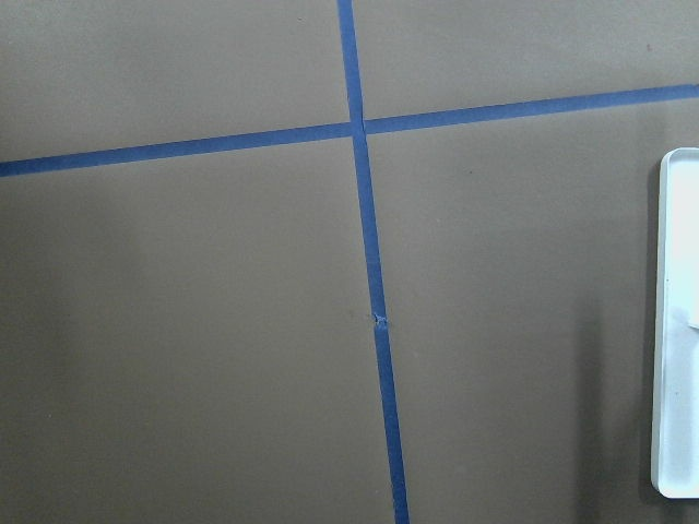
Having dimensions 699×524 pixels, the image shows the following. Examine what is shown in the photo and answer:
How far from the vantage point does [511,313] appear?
0.352 m

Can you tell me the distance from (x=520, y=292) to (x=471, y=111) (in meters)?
0.128

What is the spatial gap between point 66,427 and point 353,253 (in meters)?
0.235

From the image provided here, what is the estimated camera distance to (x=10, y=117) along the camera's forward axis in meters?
0.346

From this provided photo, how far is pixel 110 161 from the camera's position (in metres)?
0.348

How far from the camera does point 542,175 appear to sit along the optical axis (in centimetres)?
34.9

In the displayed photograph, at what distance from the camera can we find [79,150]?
0.347m

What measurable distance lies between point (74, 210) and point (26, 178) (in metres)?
0.039

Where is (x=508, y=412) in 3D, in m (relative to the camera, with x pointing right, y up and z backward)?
(0.111, -0.103, -0.355)

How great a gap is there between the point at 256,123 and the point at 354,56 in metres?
0.081

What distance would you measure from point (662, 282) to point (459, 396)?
0.530 feet

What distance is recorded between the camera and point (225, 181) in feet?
1.144

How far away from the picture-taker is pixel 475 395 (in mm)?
354

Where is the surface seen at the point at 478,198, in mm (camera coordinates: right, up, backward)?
(89, 46, -350)

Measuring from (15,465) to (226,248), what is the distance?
0.214 meters

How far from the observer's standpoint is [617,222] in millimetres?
350

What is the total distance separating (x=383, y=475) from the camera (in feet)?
1.169

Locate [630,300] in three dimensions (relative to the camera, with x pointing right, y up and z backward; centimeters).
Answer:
(19.5, -2.5, -35.2)
